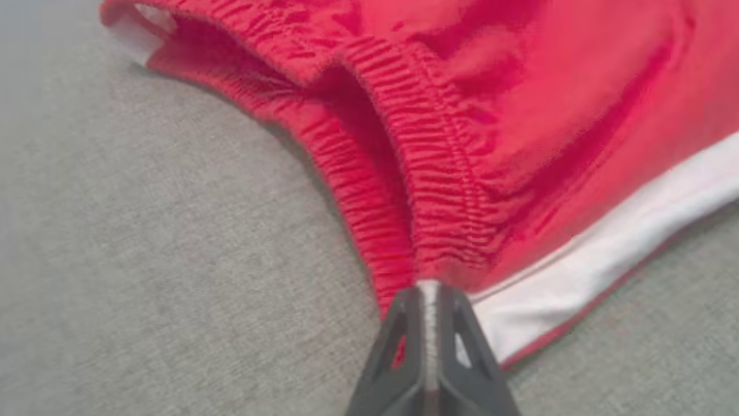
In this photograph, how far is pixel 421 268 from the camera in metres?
0.120

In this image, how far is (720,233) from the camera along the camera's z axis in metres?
0.136

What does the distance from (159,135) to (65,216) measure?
3.9 centimetres

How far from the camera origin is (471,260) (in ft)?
0.407

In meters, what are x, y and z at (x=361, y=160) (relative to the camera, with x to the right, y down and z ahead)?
(-0.002, -0.013, 0.150)

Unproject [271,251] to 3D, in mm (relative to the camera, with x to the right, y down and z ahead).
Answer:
(-26, 12, 142)

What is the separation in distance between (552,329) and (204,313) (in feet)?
0.284

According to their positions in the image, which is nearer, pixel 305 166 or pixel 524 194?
pixel 524 194

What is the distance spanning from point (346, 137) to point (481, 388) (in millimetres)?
96

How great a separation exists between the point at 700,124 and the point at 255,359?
0.478ft

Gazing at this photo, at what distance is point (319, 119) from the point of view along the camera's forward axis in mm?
159

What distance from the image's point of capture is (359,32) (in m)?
0.191

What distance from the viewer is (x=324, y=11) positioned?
188 mm

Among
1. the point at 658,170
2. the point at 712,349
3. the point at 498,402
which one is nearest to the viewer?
the point at 498,402

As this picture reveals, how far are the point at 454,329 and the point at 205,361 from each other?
0.065 metres

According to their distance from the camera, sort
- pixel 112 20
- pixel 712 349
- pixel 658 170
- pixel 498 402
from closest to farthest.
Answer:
pixel 498 402
pixel 712 349
pixel 658 170
pixel 112 20

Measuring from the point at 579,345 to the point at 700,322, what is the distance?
0.112ft

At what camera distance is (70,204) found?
162mm

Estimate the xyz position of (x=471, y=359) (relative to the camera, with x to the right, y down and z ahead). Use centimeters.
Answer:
(1.7, 2.6, 8.3)

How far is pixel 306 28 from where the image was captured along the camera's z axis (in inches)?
6.85

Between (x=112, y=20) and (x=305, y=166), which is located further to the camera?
(x=112, y=20)

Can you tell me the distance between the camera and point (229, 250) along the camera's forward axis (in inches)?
5.65
